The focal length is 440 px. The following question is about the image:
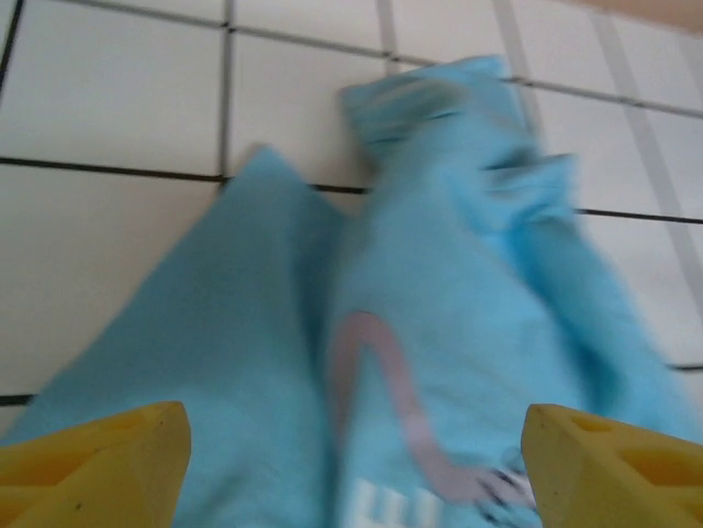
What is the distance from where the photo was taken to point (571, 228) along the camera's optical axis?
0.706ft

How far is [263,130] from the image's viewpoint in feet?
0.749

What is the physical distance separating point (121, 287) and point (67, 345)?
30 mm

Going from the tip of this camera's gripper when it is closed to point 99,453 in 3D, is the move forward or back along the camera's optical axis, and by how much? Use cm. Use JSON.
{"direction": "back", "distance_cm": 2.5}

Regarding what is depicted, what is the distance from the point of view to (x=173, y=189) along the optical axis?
0.666ft

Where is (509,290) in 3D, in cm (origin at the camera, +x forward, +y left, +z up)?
(19.8, -7.3, -1.1)

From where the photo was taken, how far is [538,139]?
287mm

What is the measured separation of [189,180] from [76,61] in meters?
0.084

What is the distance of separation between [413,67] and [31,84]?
0.209 metres

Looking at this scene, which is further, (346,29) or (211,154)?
(346,29)

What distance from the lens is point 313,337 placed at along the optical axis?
19.5 cm

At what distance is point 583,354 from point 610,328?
17mm

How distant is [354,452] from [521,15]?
33.7 cm

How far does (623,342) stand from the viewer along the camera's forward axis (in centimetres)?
19.0

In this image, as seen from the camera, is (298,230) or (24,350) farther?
(298,230)

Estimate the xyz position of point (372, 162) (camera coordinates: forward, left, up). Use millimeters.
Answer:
(241, -13, 58)

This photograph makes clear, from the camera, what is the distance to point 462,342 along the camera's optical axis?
19.1 centimetres

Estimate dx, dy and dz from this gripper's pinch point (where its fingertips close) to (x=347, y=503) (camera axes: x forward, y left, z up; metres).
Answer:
(0.064, 0.002, -0.052)

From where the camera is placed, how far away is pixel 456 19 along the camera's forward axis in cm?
30.6

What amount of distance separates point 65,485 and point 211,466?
0.118 meters

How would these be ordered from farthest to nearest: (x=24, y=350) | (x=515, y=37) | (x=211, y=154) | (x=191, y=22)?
(x=515, y=37) > (x=191, y=22) > (x=211, y=154) > (x=24, y=350)

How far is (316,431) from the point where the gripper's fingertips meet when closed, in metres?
0.096

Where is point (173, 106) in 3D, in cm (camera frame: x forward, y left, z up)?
(21.8, 8.9, 8.1)

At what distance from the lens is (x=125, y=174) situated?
0.653 feet

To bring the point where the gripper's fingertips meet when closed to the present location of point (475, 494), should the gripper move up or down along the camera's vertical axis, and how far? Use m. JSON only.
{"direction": "down", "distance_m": 0.056}

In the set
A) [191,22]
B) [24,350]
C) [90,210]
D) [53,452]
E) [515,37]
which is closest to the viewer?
[53,452]

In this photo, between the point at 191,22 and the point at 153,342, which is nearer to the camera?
the point at 153,342
